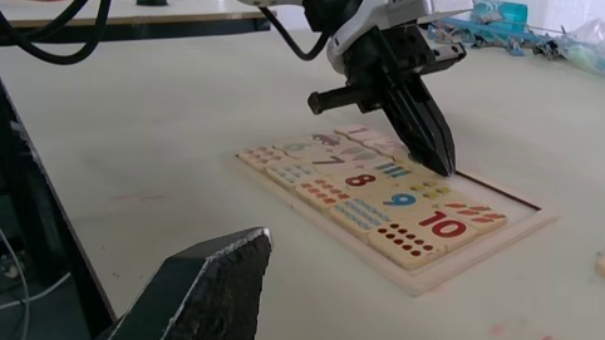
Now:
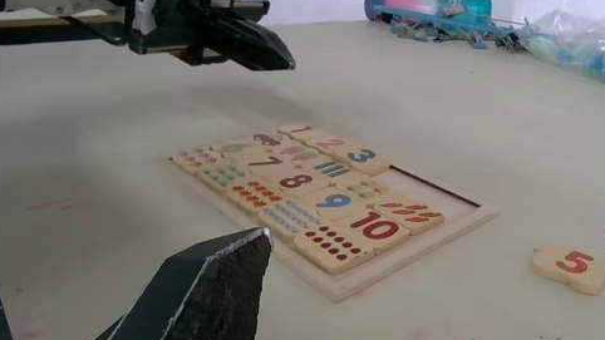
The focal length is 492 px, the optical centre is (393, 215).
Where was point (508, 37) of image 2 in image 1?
[547, 44]
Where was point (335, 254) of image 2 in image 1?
[409, 250]
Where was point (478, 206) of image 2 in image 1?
[539, 209]
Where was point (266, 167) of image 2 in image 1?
[330, 166]
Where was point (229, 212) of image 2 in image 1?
[300, 208]
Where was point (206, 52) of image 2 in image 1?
moved
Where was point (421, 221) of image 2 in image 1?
[486, 222]
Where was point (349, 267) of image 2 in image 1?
[423, 263]
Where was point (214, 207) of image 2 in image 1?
[284, 203]
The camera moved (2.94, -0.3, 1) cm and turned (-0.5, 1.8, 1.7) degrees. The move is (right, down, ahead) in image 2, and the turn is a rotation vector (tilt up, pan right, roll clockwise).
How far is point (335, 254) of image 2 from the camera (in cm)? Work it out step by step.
Same point in image 1: (409, 250)
Lens distortion: small
Without the rotation = (409, 250) rotated by (0.5, -1.8, -1.7) degrees = (395, 245)
Parallax in x = 395 − 335 = 60 px
Pixels from centre = 395 − 393 = 2 px
Depth = (focal length × move right − pixels from centre × move ahead) ÷ parallax = (492 × 2.94 − 2 × 1) ÷ 60 = (1446.48 − 2) ÷ 60 = 1444.48 ÷ 60 = 24.1 cm
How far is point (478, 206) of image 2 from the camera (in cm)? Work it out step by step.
Same point in image 1: (539, 209)
Lens distortion: small
Without the rotation = (539, 209) rotated by (0.5, -1.8, -1.7) degrees = (522, 201)
Parallax in x = 522 − 478 = 44 px
Pixels from centre = 522 − 393 = 129 px
Depth = (focal length × move right − pixels from centre × move ahead) ÷ parallax = (492 × 2.94 − 129 × 1) ÷ 44 = (1446.48 − 129) ÷ 44 = 1317.48 ÷ 44 = 29.9 cm
